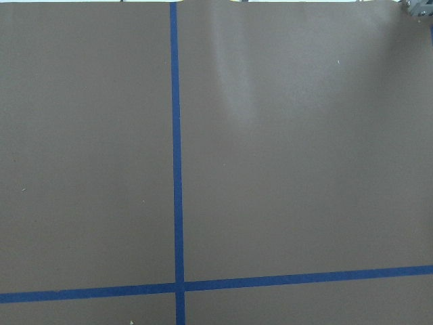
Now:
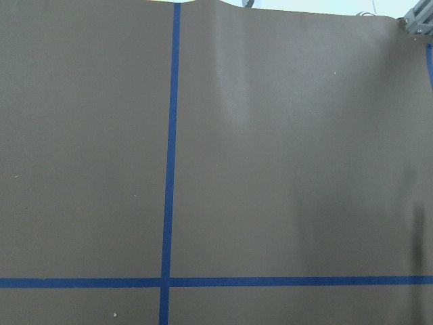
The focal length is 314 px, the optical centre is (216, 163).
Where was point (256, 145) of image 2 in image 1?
[263, 141]
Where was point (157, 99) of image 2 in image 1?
[159, 102]
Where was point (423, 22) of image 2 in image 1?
[427, 3]
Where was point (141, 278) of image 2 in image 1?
[155, 284]
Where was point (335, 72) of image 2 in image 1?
[338, 61]
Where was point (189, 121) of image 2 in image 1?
[193, 122]
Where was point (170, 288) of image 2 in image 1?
[186, 293]
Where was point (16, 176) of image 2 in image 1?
[23, 189]
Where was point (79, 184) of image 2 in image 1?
[87, 193]
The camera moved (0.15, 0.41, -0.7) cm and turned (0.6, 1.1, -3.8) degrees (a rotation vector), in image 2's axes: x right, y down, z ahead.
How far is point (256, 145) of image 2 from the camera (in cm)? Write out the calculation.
Same point in image 1: (263, 141)
Lens distortion: small
Without the rotation = (263, 141) rotated by (-0.6, -1.1, 3.8) degrees = (258, 147)
Shift in x = 258 − 256 = 2 px, too small to triangulate
Depth by eye ≈ 42.3 cm
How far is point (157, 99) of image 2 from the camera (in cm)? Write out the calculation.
Same point in image 1: (159, 102)
Lens distortion: small
Without the rotation = (159, 102) rotated by (-0.6, -1.1, 3.8) degrees = (157, 101)
Shift in y = 101 − 99 = 2 px, too small to triangulate
Depth by eye ≈ 42.8 cm
